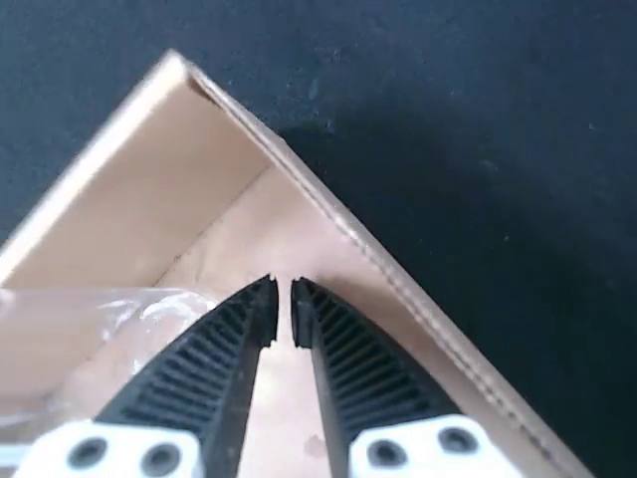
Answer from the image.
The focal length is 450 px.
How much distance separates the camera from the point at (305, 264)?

approx. 5.4 inches

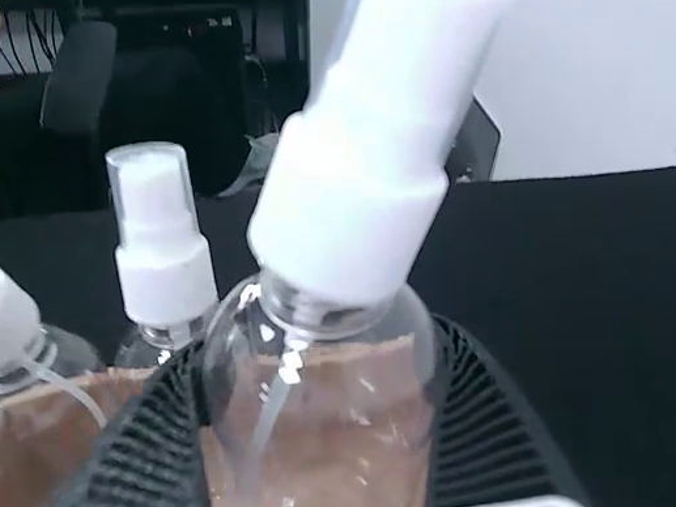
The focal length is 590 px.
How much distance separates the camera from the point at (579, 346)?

approx. 12.8 inches

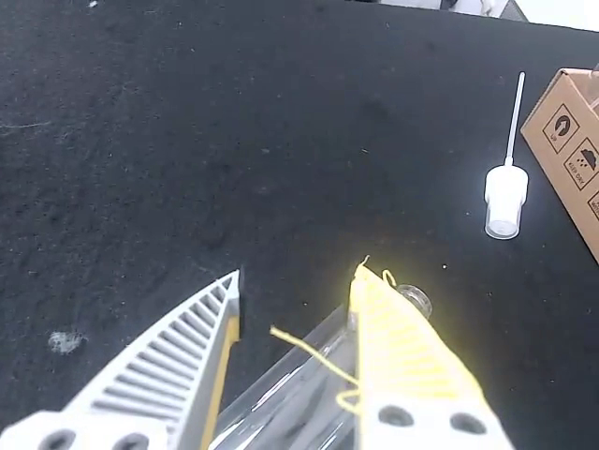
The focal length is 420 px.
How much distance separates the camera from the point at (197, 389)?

approx. 3.4 inches

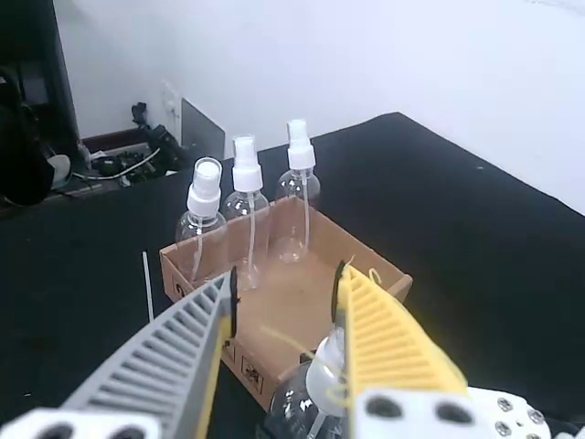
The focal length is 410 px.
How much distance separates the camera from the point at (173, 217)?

approx. 20.0 inches

